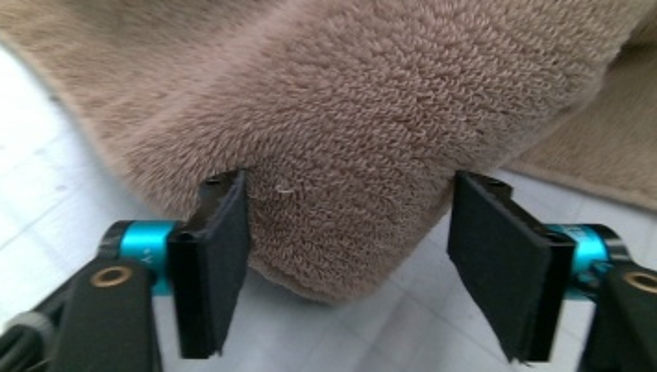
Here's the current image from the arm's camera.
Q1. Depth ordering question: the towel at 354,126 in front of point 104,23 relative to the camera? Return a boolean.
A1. True

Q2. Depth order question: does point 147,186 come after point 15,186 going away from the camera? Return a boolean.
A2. False

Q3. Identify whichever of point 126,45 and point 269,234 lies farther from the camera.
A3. Point 126,45

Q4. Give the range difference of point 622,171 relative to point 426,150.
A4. Approx. 6.1 cm

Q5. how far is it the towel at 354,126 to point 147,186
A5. Approx. 5.5 cm

